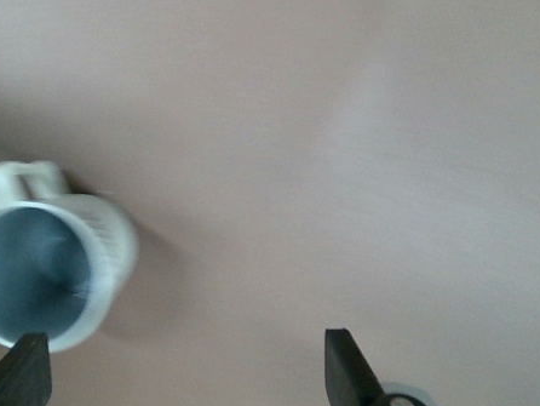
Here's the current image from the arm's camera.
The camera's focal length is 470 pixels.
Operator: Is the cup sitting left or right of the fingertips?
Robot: It's left for the cup.
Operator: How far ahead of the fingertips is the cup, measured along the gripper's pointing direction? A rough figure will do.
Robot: 0.17 m along the approach axis.
